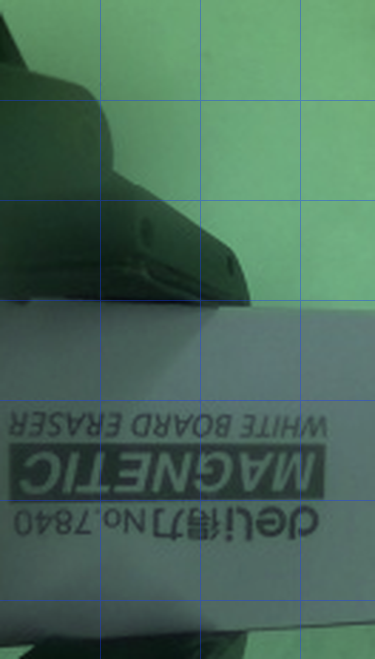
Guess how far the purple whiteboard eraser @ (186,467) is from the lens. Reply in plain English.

Relative to the camera, the purple whiteboard eraser @ (186,467) sits at a depth of 3.4 inches.

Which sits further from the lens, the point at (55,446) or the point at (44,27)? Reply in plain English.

Out of the point at (44,27) and the point at (55,446), the one further from the camera is the point at (44,27).

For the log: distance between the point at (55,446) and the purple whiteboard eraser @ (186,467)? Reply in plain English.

The direct distance between the point at (55,446) and the purple whiteboard eraser @ (186,467) works out to 0.7 inches.

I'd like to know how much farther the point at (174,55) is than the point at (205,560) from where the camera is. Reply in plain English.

The front-to-back separation from the point at (205,560) back to the point at (174,55) is 3.3 inches.

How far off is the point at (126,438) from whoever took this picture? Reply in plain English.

From the viewpoint of this photo, the point at (126,438) is 3.4 inches away.

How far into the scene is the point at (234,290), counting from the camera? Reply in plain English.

The point at (234,290) is at a depth of 3.8 inches.

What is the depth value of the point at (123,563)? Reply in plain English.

The point at (123,563) is at a depth of 3.3 inches.

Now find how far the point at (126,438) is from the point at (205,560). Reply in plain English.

A string stretched from the point at (205,560) to the point at (126,438) would measure 0.8 inches.

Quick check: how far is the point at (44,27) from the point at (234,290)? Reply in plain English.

The straight-line distance between the point at (44,27) and the point at (234,290) is 4.0 inches.

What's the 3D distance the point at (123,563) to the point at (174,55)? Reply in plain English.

A straight line from the point at (123,563) to the point at (174,55) would be 5.2 inches long.

